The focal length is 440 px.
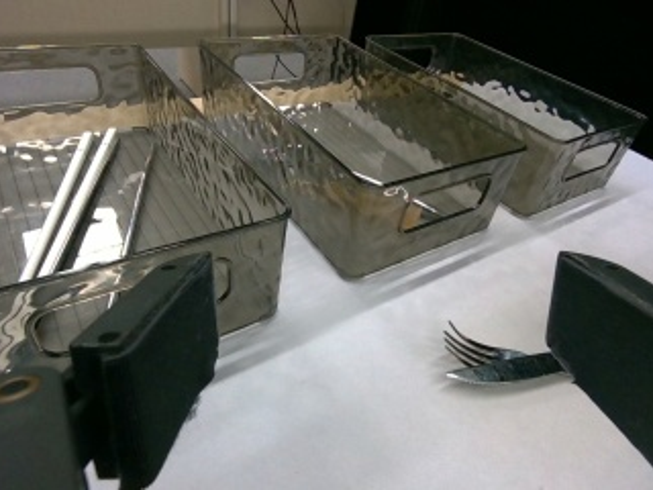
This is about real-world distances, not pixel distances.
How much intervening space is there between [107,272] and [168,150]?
0.220 m

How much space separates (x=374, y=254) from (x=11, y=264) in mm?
219

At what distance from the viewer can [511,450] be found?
0.713 ft

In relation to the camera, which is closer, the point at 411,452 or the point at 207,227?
the point at 411,452

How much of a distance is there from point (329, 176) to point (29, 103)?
27.0cm

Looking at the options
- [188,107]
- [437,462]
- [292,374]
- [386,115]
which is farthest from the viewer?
[386,115]

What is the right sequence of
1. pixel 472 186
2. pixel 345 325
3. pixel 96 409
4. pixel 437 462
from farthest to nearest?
pixel 472 186 > pixel 345 325 > pixel 437 462 > pixel 96 409

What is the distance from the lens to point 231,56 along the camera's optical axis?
1.394 feet

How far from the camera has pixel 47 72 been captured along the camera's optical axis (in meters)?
0.367

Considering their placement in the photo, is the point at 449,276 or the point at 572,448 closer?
the point at 572,448

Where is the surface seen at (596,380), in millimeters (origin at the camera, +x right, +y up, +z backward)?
(53, -27, -84)

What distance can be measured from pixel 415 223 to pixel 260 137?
13.7 cm

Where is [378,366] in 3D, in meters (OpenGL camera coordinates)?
(0.030, -0.068, -0.248)

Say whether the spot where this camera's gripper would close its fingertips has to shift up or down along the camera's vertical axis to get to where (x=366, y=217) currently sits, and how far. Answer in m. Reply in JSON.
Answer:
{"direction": "up", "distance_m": 0.024}

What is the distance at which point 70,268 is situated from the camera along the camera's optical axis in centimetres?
27.3

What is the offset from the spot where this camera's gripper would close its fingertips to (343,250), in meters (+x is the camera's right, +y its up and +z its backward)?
(-0.004, 0.004, -0.174)

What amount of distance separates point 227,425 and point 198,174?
0.183 meters

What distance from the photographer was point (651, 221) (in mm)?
408

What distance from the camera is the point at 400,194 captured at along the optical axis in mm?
263

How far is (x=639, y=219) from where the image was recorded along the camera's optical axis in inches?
16.11

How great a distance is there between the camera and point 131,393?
68 mm

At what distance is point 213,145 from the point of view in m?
0.286

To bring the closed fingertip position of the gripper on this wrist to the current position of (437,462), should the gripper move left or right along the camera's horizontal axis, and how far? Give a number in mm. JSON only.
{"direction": "right", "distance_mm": 38}

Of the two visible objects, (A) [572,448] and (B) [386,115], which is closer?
(A) [572,448]

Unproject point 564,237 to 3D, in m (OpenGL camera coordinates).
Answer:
(0.205, 0.006, -0.369)

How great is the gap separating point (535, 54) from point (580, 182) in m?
0.571

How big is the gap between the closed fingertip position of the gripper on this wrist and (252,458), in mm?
135
